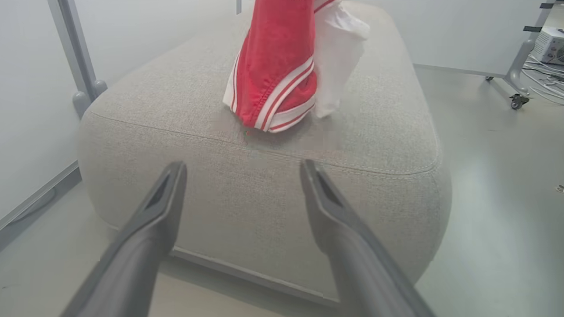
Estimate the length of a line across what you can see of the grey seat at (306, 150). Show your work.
Real span ~ 56.6 cm
Edges: (92, 203), (433, 119)
Span in pixels = sqrt((433 - 92)**2 + (203 - 119)**2) = 351 px
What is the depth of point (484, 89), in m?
1.336
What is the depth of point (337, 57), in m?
0.321
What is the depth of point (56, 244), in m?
0.628
